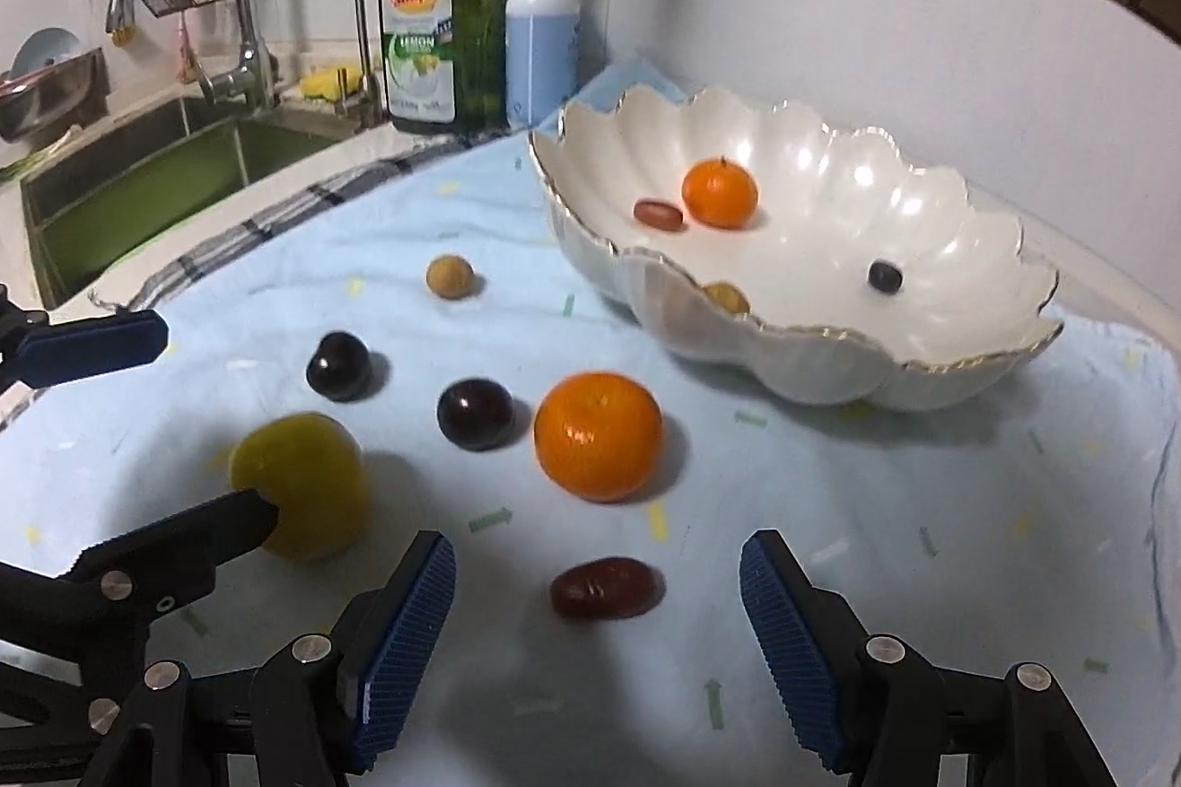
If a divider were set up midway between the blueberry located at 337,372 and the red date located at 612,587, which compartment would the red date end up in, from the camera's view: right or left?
right
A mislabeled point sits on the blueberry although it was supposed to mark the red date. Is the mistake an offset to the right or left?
left
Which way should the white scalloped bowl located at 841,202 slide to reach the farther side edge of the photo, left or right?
left
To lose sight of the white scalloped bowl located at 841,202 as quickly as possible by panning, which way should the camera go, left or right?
left
